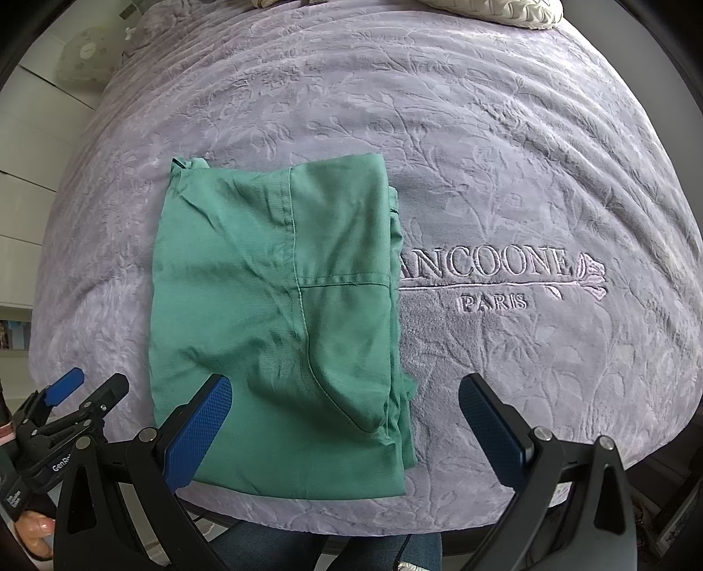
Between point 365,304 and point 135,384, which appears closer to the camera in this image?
point 365,304

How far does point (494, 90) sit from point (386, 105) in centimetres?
15.4

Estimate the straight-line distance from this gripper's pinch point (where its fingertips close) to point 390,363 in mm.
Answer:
51

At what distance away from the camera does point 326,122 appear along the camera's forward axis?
0.264 metres

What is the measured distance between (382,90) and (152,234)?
13.99 inches

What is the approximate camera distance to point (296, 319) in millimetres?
185

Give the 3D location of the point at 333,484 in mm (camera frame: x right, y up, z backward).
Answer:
(-11, -139, -164)

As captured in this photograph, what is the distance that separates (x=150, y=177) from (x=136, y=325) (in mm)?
236

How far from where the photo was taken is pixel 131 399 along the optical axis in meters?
0.256

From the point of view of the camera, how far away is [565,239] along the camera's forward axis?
200mm

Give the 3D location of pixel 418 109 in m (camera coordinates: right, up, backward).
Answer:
(0.079, 0.213, -0.247)

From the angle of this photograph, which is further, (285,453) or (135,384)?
(135,384)

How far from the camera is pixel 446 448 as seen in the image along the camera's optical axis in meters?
0.188

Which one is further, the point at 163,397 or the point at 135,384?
the point at 135,384

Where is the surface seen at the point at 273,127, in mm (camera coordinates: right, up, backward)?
(-94, 209, -278)

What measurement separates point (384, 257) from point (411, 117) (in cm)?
18.9

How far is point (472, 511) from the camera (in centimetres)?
17.0

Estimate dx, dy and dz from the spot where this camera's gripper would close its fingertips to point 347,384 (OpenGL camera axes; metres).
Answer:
(-0.002, -0.020, -0.035)

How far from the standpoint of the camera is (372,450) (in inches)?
6.56

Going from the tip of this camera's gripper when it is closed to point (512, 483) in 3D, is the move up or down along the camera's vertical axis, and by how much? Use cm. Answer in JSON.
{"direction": "down", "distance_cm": 2.5}

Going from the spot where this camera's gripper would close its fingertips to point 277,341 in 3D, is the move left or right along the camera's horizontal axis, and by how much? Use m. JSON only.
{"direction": "left", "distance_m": 0.052}

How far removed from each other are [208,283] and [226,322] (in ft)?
0.134

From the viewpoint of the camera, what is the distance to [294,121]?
0.273 meters

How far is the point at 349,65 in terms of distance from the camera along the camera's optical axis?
0.908ft

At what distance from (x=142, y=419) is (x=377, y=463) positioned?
30.7 centimetres
